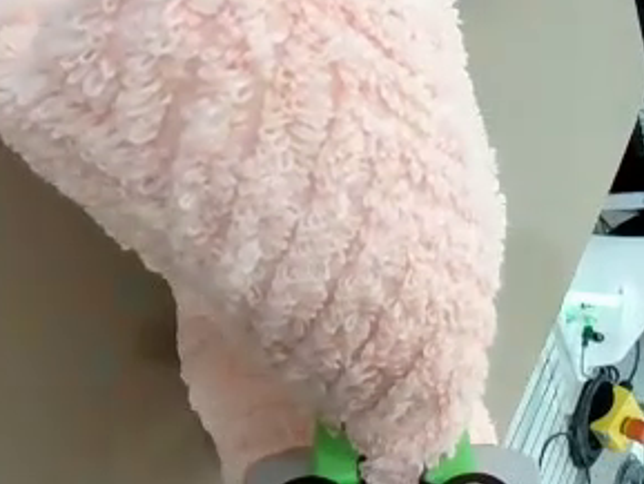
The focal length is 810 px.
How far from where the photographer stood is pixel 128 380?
27.5cm

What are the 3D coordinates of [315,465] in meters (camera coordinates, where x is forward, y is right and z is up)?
(0.127, -0.001, -0.036)

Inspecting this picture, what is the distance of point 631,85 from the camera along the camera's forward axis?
0.96 meters

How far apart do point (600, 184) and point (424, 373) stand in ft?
2.40

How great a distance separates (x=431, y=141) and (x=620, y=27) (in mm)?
919

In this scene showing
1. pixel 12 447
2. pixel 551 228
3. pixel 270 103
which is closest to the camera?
pixel 270 103

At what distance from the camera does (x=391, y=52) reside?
0.400 ft

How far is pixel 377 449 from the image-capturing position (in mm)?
131

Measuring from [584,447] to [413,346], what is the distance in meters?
1.11

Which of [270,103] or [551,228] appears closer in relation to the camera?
[270,103]

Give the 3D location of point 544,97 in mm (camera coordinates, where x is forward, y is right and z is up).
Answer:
(659, 188, 122)

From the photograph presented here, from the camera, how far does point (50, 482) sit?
24.4 centimetres

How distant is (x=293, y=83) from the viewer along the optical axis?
12.2 centimetres

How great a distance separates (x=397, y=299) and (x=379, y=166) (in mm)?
21

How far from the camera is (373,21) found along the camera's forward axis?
12.1 centimetres

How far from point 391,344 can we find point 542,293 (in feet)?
1.76

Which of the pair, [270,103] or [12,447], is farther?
[12,447]

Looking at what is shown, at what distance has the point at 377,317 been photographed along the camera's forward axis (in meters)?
0.12

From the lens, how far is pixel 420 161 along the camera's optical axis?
12.3 cm

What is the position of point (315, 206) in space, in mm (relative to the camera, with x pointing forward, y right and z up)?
(122, -1, 5)

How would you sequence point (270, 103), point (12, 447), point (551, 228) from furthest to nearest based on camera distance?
point (551, 228), point (12, 447), point (270, 103)

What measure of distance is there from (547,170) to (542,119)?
1.72 inches
